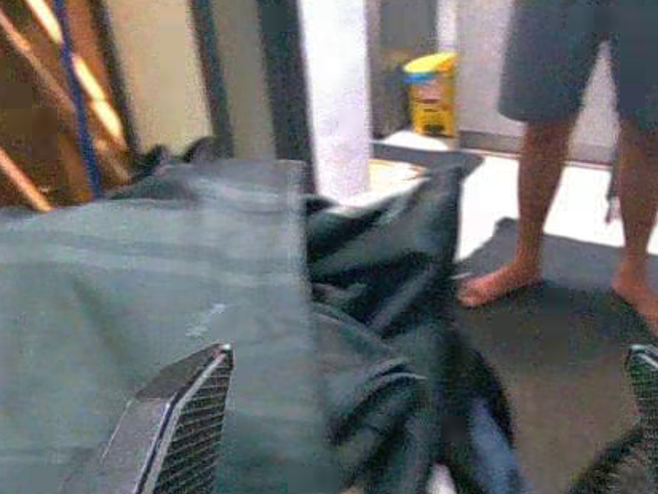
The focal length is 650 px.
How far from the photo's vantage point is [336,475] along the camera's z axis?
0.626ft

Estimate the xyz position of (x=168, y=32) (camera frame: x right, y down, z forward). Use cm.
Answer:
(-23.1, -30.8, 96.4)

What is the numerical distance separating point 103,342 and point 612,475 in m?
0.348

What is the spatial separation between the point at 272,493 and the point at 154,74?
0.934 metres

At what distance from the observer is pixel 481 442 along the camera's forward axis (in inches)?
13.48

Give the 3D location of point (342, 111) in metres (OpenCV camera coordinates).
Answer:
(0.024, -0.234, 1.140)

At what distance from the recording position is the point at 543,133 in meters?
1.254

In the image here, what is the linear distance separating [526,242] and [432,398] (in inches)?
47.99

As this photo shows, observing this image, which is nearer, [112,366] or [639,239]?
[112,366]

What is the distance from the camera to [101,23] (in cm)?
105.6

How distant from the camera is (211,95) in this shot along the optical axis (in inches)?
37.16

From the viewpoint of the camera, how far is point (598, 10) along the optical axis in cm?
110.0

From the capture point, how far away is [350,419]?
8.04 inches

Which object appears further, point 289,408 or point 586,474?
point 586,474

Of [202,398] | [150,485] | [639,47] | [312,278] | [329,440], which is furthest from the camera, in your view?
[639,47]

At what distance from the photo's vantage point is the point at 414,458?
0.216 meters

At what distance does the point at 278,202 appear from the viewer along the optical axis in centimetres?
24.8

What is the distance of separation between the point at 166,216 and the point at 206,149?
14.7 centimetres

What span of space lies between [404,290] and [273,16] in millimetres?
851

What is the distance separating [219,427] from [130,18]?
1017 mm

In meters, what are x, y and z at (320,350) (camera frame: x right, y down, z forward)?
(-0.003, 0.034, 0.212)

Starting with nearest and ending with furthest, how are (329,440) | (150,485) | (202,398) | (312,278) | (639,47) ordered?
(150,485) → (202,398) → (329,440) → (312,278) → (639,47)

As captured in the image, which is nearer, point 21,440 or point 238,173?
point 21,440
